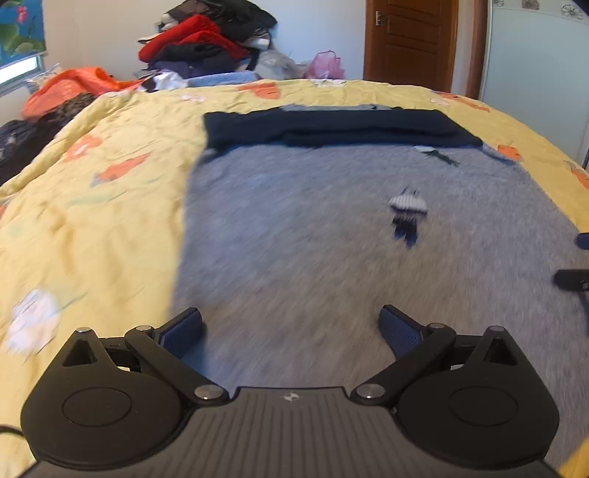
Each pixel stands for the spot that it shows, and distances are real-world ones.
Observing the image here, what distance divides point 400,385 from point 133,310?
15.5 cm

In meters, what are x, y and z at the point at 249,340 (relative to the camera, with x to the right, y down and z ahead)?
(-0.020, 0.049, 0.135)

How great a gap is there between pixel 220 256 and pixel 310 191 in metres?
0.10

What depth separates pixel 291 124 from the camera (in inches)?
12.84

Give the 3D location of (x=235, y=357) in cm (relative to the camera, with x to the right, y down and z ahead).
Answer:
(-2.7, 5.7, 12.7)

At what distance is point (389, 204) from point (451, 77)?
2.73m

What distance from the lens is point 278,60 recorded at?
5.120 feet

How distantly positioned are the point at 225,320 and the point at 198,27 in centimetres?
176.5

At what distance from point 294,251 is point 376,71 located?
2459mm

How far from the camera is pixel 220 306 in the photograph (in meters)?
0.15

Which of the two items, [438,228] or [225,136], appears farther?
[225,136]

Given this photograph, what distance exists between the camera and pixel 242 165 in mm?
270

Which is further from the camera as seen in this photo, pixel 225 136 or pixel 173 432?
pixel 225 136

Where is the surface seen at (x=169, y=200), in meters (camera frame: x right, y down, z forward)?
(-0.110, -0.040, 0.235)

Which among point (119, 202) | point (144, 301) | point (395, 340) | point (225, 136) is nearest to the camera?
point (395, 340)

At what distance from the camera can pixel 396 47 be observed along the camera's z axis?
5.899 ft

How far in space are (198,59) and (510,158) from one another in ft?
5.33

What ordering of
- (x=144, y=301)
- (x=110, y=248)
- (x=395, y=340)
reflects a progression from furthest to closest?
(x=110, y=248)
(x=144, y=301)
(x=395, y=340)

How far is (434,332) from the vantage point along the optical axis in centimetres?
8.8

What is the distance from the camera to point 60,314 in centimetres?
14.2

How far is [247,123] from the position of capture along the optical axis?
0.34 metres

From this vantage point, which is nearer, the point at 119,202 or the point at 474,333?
the point at 474,333

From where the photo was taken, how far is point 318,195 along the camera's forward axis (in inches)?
9.00
